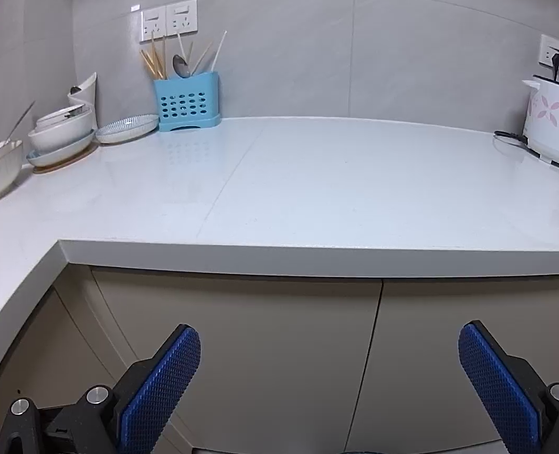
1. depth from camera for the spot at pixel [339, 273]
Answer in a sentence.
The camera's distance to the spot at pixel [339, 273] comes out to 32.8 cm.
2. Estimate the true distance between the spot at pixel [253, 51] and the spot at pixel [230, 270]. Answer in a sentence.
The distance of the spot at pixel [253, 51] from the spot at pixel [230, 270] is about 59.9 cm.
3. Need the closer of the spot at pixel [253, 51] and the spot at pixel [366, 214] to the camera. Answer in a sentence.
Comparing how far the spot at pixel [253, 51] and the spot at pixel [366, 214] are from the camera, the nearer is the spot at pixel [366, 214].
